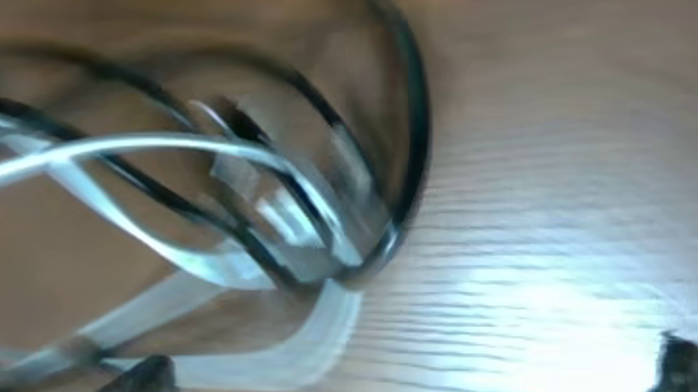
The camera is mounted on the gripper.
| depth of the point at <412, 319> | 25.0 cm. |
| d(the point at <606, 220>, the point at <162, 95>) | 19.5 cm. |
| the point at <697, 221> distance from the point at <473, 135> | 7.9 cm. |
